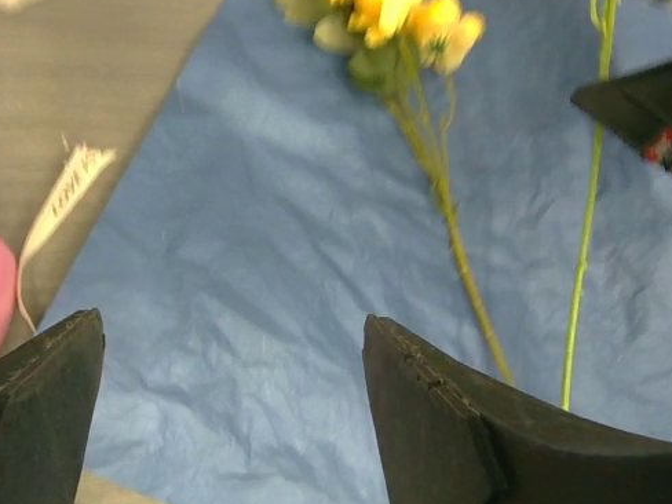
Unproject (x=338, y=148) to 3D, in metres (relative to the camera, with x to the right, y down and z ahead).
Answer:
(0.000, -0.083, 0.479)

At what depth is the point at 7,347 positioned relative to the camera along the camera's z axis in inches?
13.41

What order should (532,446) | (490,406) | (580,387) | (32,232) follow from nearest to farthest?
(532,446) → (490,406) → (32,232) → (580,387)

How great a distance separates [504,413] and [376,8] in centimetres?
43.4

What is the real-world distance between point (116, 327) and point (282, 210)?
6.03 inches

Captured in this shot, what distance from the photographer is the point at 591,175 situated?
0.544 m

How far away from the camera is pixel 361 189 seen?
18.89 inches

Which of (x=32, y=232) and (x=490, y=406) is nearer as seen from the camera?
(x=490, y=406)

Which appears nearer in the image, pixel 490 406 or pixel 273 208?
pixel 490 406

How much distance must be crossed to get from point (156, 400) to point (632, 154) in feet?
1.413

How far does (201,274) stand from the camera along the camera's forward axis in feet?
1.308

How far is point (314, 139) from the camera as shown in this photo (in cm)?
47.2

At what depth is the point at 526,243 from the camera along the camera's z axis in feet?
1.733

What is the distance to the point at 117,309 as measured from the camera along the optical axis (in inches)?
14.18

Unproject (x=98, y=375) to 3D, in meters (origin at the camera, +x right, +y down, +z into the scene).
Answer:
(-0.059, 0.031, 0.140)

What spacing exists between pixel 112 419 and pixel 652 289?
44.5 cm

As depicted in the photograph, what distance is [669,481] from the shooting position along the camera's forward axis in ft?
0.168

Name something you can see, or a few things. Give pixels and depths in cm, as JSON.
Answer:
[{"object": "paper wrap", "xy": [249, 232], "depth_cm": 42.7}]
